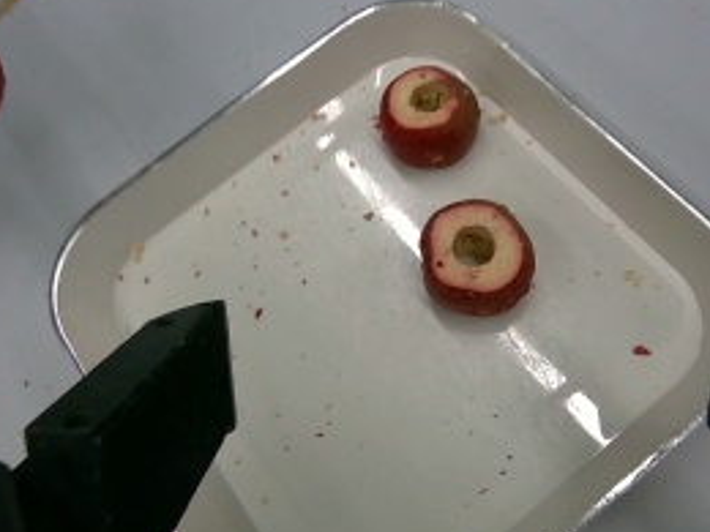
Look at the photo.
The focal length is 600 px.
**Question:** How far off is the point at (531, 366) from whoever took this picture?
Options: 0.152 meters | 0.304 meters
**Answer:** 0.152 meters

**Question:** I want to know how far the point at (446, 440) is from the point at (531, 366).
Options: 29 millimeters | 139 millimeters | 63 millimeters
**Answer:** 29 millimeters

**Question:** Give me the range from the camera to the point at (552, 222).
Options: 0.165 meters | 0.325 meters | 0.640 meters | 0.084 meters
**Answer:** 0.165 meters

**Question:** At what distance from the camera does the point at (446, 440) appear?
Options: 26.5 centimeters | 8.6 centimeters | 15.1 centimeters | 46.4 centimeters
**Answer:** 15.1 centimeters

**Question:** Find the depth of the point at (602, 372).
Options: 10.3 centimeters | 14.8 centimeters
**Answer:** 14.8 centimeters

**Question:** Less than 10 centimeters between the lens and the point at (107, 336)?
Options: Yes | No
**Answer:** No

